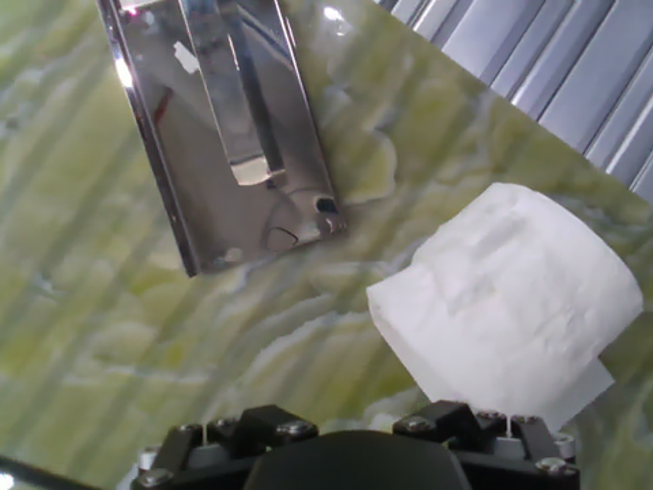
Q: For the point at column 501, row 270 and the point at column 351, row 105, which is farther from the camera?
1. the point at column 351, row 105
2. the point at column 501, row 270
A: 1
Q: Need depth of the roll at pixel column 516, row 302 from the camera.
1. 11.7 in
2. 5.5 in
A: 1
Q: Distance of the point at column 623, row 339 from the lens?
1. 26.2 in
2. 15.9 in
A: 2
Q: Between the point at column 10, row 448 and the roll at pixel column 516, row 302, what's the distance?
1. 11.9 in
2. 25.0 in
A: 1
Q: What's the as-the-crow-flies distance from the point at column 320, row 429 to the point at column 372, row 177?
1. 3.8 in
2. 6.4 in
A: 2
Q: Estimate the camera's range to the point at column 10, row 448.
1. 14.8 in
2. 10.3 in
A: 1
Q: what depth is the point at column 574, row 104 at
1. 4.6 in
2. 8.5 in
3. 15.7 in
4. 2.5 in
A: 3
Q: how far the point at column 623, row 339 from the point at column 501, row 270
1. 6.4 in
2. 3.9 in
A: 1
